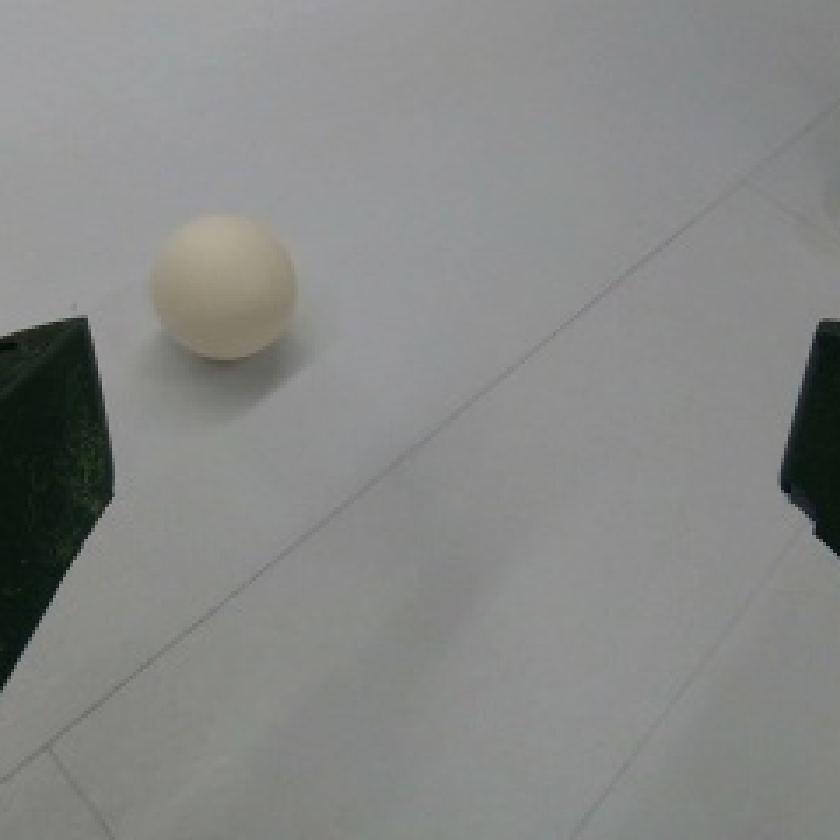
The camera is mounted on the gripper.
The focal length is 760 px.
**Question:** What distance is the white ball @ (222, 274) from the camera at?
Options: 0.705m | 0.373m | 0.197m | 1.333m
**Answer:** 0.197m

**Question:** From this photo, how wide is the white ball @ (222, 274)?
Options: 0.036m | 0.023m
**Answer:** 0.036m

